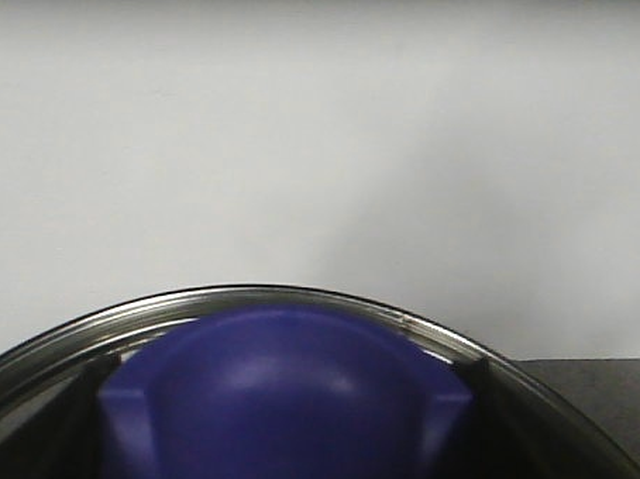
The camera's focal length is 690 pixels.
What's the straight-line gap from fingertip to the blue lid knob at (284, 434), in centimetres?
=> about 0.8 cm
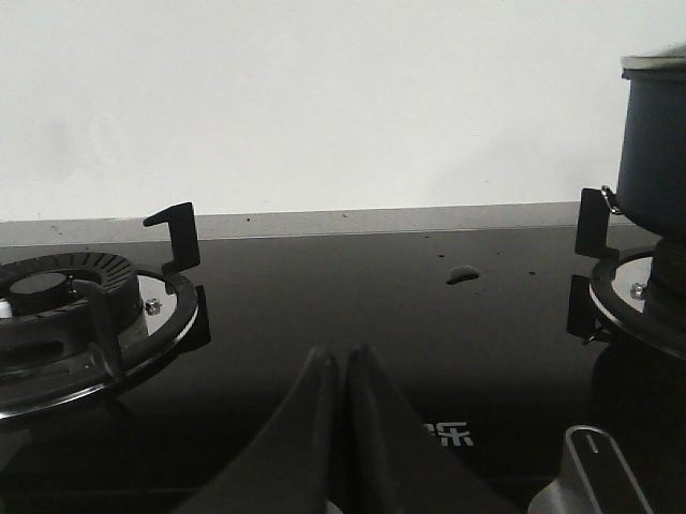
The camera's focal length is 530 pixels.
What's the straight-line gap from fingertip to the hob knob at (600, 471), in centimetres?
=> about 9.4 cm
